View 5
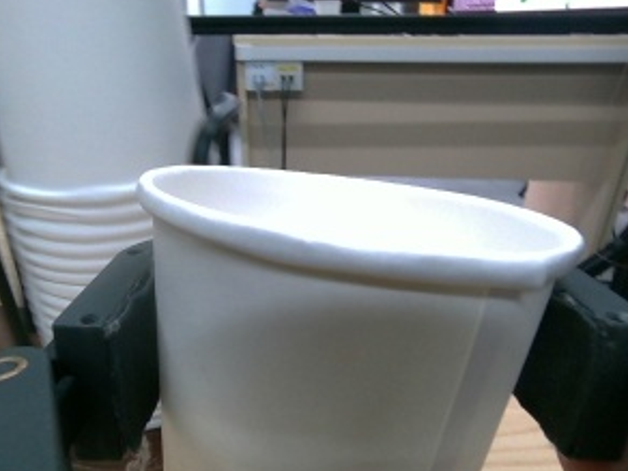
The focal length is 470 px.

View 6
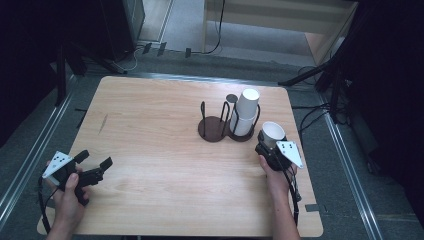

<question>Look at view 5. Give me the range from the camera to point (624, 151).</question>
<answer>1.48 m.</answer>
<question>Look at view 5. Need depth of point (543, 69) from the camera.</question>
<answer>1.39 m.</answer>
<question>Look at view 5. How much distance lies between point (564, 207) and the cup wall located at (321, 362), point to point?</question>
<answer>1.93 m.</answer>
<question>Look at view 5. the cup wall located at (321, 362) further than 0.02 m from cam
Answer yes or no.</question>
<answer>Yes.</answer>
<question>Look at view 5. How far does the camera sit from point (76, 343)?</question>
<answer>0.07 m.</answer>
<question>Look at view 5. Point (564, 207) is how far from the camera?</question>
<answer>1.75 m.</answer>
